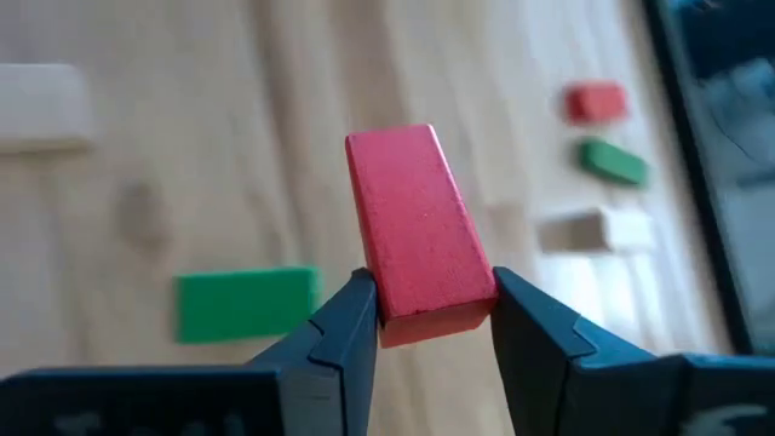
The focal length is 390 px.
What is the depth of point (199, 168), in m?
0.186
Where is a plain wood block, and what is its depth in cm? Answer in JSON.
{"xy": [46, 122], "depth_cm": 14.9}
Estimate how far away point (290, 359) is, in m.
0.060
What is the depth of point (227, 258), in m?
0.186
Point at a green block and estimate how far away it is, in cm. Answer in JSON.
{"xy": [237, 304], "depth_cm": 17.4}
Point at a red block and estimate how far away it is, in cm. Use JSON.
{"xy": [426, 259], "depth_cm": 10.0}
